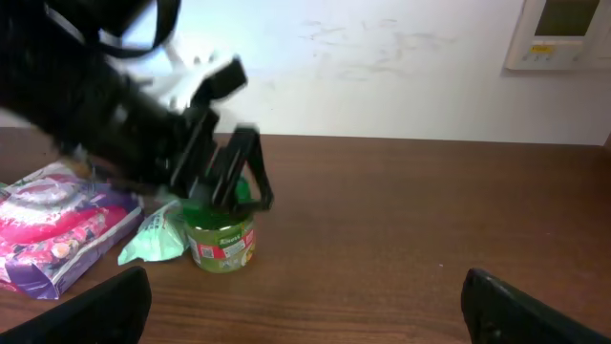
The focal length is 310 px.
Estimate depth: the green jar at <220, 232>.
a: 61cm
b: 131cm
c: 29cm
c
Relative to the gripper, is the green jar at <220, 232> on the left?
a: Yes
b: No
a
